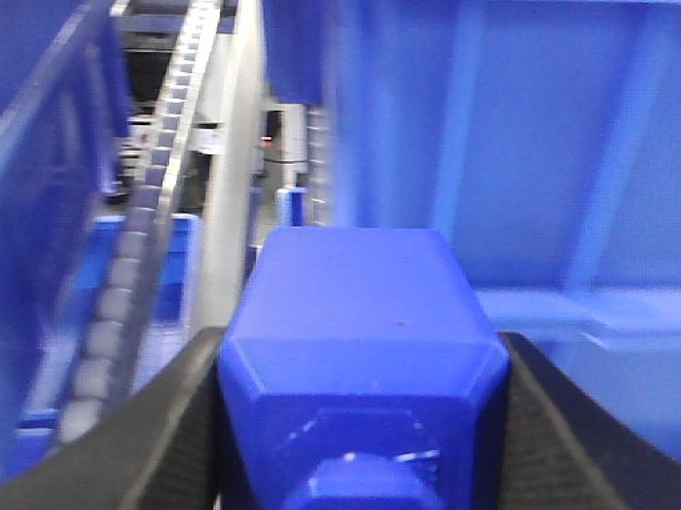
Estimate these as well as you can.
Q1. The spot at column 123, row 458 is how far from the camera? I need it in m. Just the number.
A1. 0.08

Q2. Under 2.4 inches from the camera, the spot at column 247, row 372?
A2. no

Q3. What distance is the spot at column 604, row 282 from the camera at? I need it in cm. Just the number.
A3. 30

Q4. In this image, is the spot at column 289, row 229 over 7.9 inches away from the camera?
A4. no

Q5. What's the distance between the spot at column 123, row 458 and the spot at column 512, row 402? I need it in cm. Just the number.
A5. 6

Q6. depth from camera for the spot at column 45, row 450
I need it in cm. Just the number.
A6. 41

